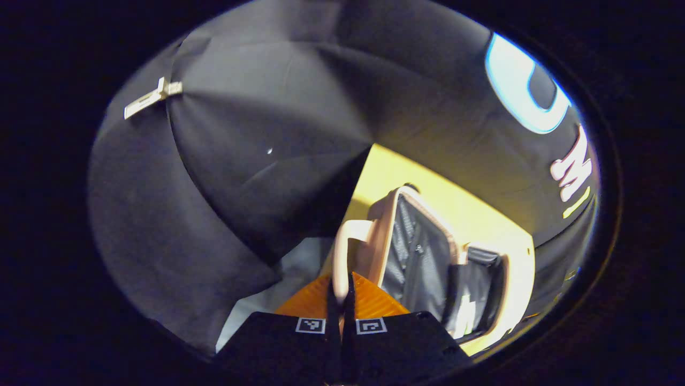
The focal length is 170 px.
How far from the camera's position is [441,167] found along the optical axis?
0.413m

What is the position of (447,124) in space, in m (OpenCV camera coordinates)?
(0.221, -0.173, 0.281)

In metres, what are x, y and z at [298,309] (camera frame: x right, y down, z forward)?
(-0.025, 0.072, 0.075)

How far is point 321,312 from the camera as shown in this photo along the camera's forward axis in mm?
73

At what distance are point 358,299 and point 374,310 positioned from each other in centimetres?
1.6

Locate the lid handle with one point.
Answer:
(342, 252)

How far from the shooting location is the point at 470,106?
206mm

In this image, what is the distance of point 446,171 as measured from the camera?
41.8 centimetres

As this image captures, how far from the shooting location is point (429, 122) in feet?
0.988

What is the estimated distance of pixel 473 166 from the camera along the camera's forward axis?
34.6cm

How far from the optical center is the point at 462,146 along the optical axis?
12.31 inches

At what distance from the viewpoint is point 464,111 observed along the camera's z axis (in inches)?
8.91
